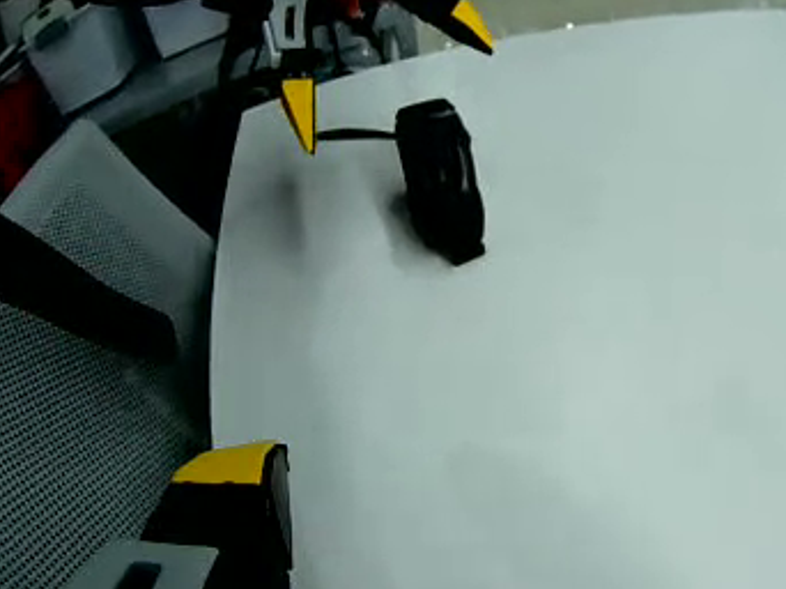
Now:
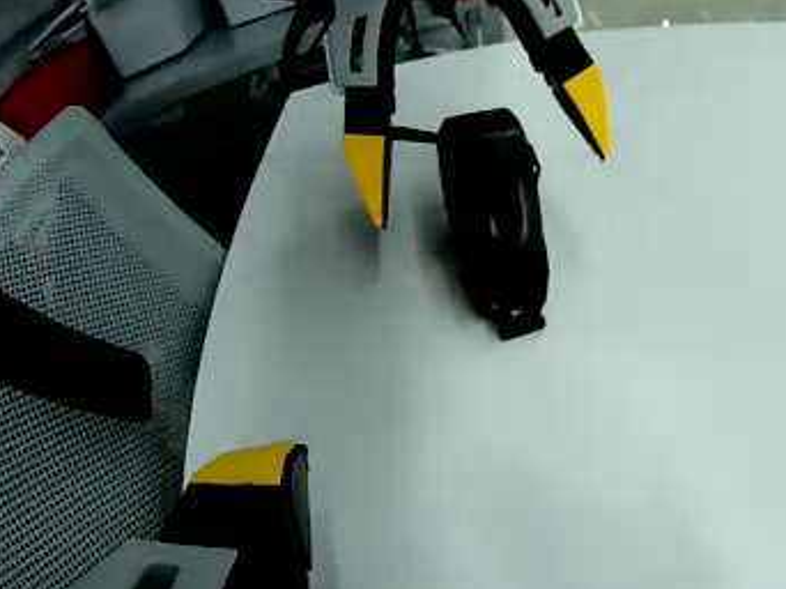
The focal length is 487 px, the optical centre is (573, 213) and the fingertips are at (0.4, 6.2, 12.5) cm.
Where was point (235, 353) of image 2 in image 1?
[244, 307]
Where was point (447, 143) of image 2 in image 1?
[406, 125]
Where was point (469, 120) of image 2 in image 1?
[417, 108]
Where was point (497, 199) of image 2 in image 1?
[447, 161]
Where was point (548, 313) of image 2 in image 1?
[486, 242]
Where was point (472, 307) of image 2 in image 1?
[427, 247]
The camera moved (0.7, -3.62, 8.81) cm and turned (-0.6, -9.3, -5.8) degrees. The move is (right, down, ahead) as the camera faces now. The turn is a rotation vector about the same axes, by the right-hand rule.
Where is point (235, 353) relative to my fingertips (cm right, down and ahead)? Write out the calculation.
In image 1: (244, 307)
Lens distortion: large, but it mostly cancels out here
With the camera's turn undone = (244, 307) rotated by (0.6, 9.3, 5.8) degrees = (342, 267)
Shift in x = 342 - 235 = 107 px
Pixels from centre = 342 - 573 = -231 px
Depth = (focal length · move right - pixels from centre · move ahead) / shift = (487 · 0.7 - (-231) · 8.81) / 107 = (340.9 - (-2035.11)) / 107 = 2376.01 / 107 = 22.2 cm
Right of the camera ≈ -19.3 cm
Down from the camera ≈ 8.0 cm
From the fingertips = (right, down, depth) - fingertips = (-19.3, 8.0, 22.2) - (0.4, 6.2, 12.5) = (-19.7, 1.8, 9.7) cm
If I closed now, would that point be between the fingertips? no
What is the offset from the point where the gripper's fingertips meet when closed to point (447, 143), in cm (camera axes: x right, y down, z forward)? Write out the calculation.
In image 1: (406, 125)
Lens distortion: too large to triangulate
Estimated depth ≈ 23.4 cm
Right of the camera ≈ -6.3 cm
Down from the camera ≈ -3.5 cm
From the fingertips = (right, down, depth) - fingertips = (-6.3, -3.5, 23.4) - (0.4, 6.2, 12.5) = (-6.7, -9.7, 10.9) cm
If I closed now, would that point be between the fingertips? no
